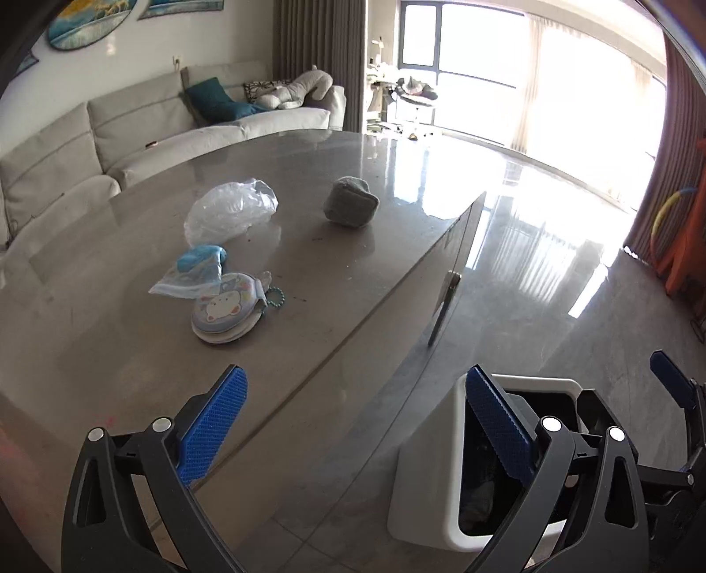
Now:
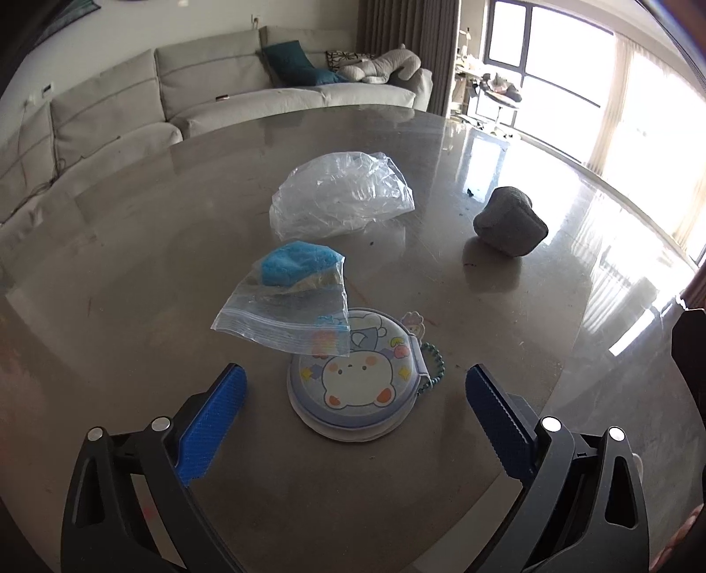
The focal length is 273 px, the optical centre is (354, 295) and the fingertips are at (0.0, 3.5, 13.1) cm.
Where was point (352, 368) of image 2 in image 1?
[220, 301]
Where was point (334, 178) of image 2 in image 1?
[214, 202]
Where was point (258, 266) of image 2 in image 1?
[176, 263]
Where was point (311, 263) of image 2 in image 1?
[203, 254]
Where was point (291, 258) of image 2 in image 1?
[192, 254]
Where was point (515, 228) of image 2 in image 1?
[347, 205]
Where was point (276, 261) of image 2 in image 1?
[184, 257]
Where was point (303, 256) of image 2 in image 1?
[199, 252]
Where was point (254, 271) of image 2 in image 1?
[173, 266]
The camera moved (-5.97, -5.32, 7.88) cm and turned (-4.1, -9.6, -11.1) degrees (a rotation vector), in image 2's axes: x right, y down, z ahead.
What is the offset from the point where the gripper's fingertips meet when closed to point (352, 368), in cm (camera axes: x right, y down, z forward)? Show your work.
Same point in image 1: (220, 301)
Lens distortion: small
Without the rotation = (220, 301) rotated by (4.1, 9.6, 11.1) degrees = (275, 262)
Disparity in y = 262 - 368 = -106 px
Pixels from centre = 262 - 295 = -33 px
Depth = (focal length * move down - pixels from centre * move ahead) / disparity = (273 * (-5.32) - (-33) * 7.88) / (-106) = (-1452.36 - (-260.04)) / (-106) = -1192.32 / (-106) = 11.2 cm
Right of the camera = (x - centre x) * depth / focal length = (352 - 354) * 11.2 / 273 = -0.1 cm
Down from the camera = (y - centre y) * depth / focal length = (368 - 295) * 11.2 / 273 = 3.0 cm
From the fingertips = (right, down, depth) - fingertips = (-0.1, 3.0, 11.2) - (0.0, 3.5, 13.1) = (-0.1, -0.5, -1.9) cm
Between the fingers? yes
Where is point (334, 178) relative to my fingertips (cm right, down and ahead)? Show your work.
Same point in image 1: (214, 202)
Lens distortion: too large to triangulate
Depth: about 15.3 cm
Right of the camera: about -1.2 cm
Down from the camera: about -7.0 cm
From the fingertips = (right, down, depth) - fingertips = (-1.2, -7.0, 15.3) - (0.0, 3.5, 13.1) = (-1.2, -10.5, 2.2) cm
Between the fingers? no
